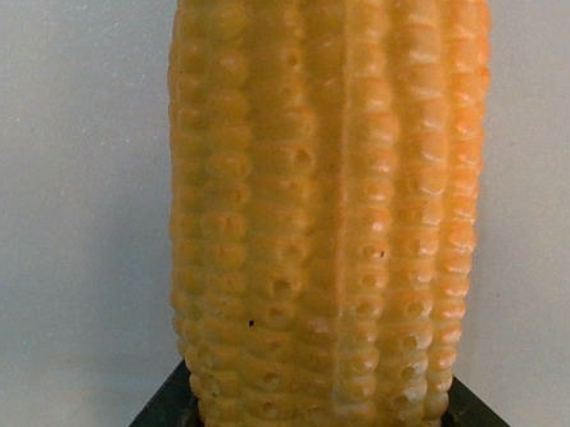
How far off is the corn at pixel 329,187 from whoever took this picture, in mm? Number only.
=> 65
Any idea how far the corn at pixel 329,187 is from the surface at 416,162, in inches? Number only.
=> 0.5
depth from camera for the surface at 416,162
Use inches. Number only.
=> 2.6
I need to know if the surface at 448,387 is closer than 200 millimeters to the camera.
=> Yep
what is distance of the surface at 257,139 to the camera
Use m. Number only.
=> 0.065
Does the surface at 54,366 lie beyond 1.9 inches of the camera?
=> Yep
